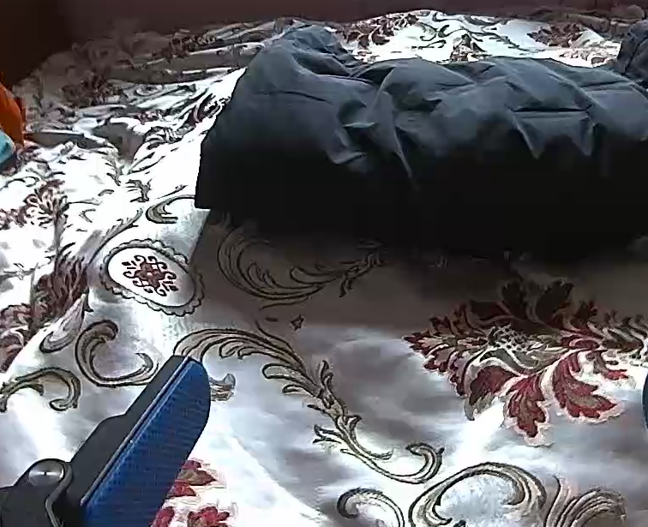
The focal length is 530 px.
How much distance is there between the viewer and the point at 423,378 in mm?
324

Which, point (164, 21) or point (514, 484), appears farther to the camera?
point (164, 21)

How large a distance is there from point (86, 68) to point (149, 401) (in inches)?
54.80

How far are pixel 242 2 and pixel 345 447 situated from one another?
4.554 ft

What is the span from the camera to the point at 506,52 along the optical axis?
96.0 cm

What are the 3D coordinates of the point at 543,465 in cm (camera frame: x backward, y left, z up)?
(-25.2, -11.2, -11.2)

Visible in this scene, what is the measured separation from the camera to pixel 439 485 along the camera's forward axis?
26.8 cm

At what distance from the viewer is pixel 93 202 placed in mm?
657

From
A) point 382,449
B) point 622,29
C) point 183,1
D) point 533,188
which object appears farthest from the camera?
point 183,1

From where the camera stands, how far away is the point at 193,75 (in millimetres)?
1109

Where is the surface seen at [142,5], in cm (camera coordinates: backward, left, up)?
(-139.2, 57.8, 74.4)

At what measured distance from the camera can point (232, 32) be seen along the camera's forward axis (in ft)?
3.87

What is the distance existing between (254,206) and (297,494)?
207 millimetres

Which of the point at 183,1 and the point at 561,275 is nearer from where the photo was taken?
the point at 561,275

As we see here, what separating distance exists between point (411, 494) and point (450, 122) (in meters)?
0.27

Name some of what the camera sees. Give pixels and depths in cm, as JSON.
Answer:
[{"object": "dark jacket", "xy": [495, 148], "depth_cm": 36.5}, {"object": "rumpled floral bedspread", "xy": [435, 386], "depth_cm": 31.8}]

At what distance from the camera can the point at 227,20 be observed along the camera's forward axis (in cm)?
140.5

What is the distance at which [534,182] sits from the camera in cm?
36.1
